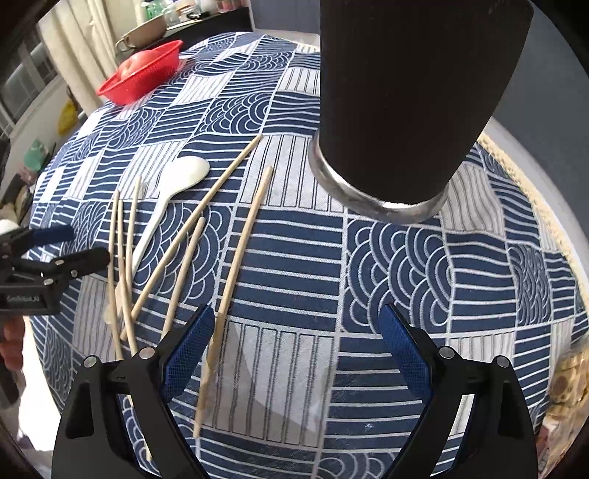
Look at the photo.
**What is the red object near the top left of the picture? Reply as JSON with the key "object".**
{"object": "bowl"}

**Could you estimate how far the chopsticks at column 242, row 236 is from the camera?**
140 mm

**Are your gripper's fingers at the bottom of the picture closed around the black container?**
No, the fingers are apart and the black container stands beyond them.

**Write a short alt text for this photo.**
Thin wooden sticks and a white spoon lie on a blue and white patterned cloth beside a black container, with gripper fingers in view.

